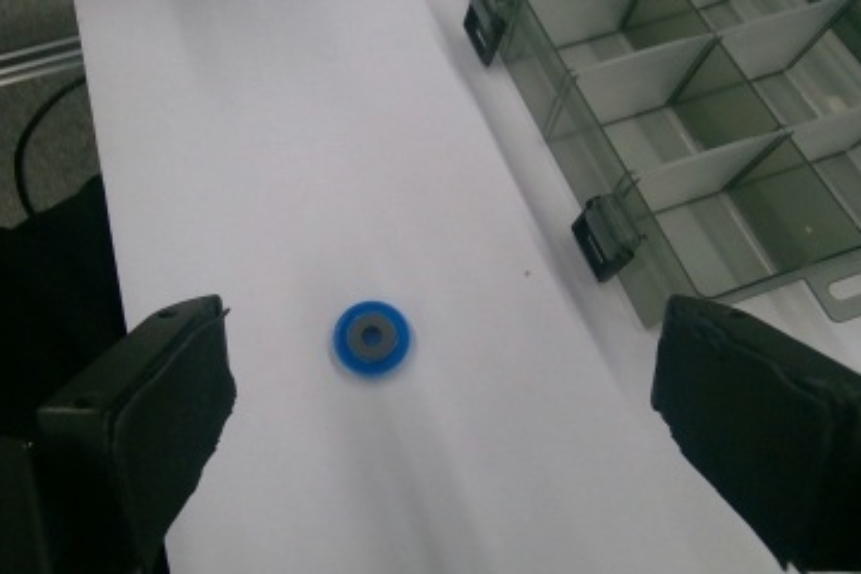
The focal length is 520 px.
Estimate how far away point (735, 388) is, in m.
0.074
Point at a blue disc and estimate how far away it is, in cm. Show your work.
Pixel: (371, 340)
Endpoints: (338, 322), (404, 355)
Size in the image = sqrt((404 - 338)^2 + (355 - 322)^2) = 74 px
Physical size: about 2.8 cm
Depth = focal length * physical size / size in the image = 520 * 2.8 / 74 = 19.7 cm
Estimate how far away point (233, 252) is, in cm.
21.8
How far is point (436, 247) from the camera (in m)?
0.218
